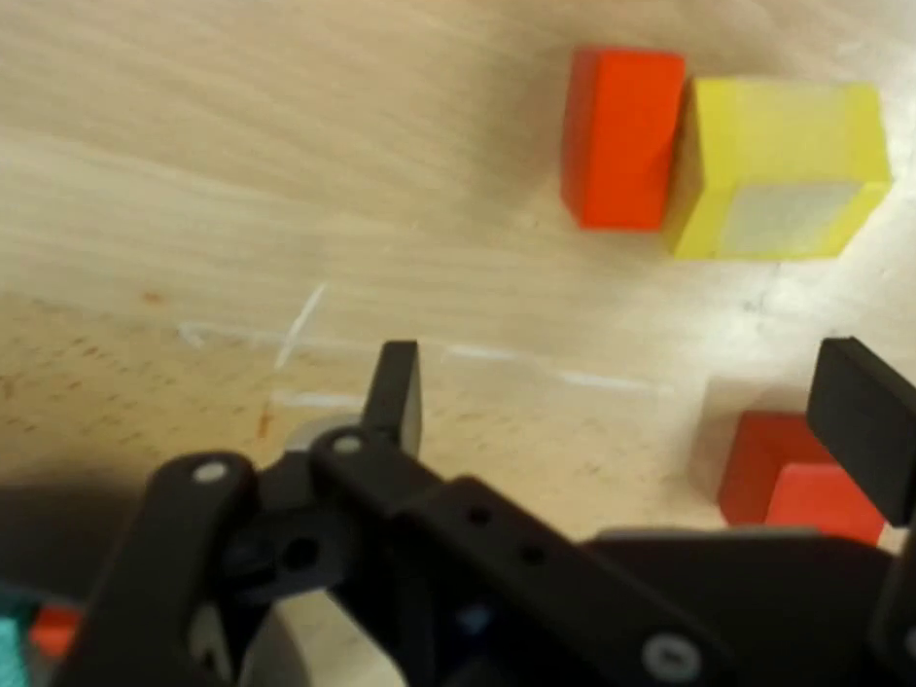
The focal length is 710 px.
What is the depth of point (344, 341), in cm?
20.1
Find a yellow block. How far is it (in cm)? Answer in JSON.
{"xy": [781, 184], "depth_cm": 14.6}
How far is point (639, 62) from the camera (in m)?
0.152
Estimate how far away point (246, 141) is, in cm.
18.2
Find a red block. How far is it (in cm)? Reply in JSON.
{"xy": [625, 90], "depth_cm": 15.4}
